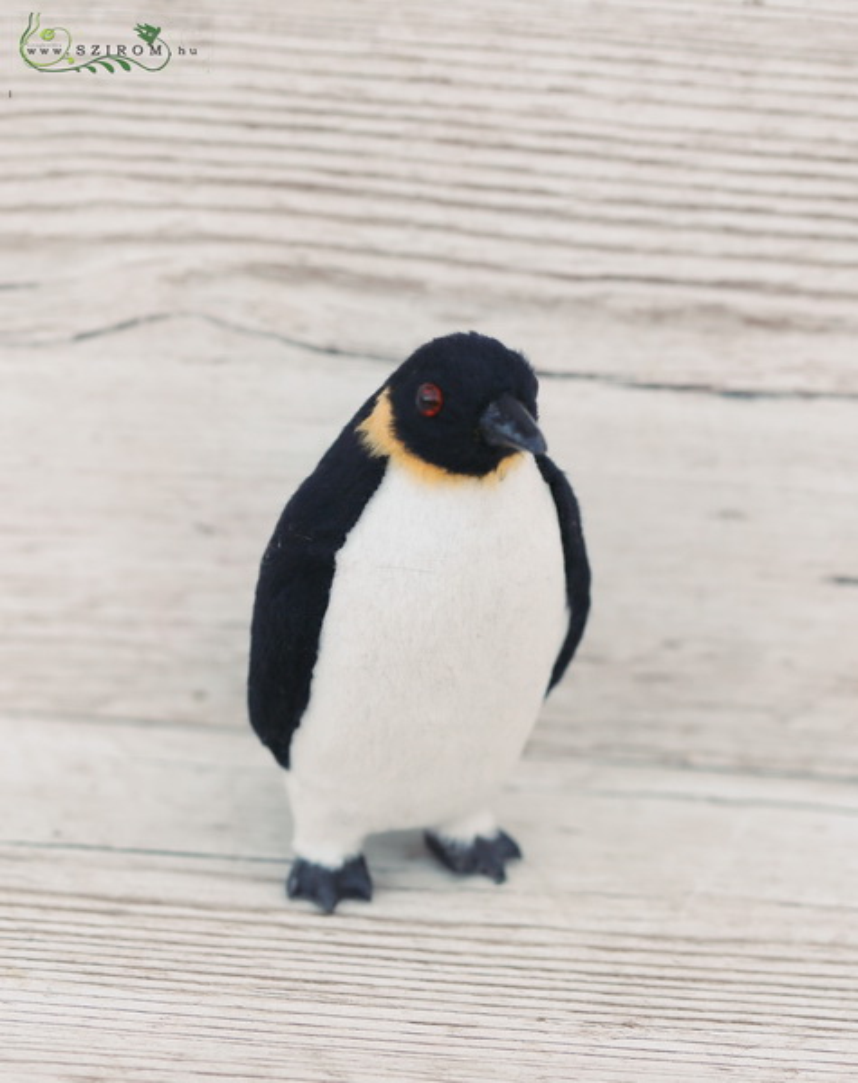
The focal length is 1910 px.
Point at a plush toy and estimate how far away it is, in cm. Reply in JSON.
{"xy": [418, 620], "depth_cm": 48.5}
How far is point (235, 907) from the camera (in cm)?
52.1
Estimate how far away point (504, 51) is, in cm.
56.8
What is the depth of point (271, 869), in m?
0.543
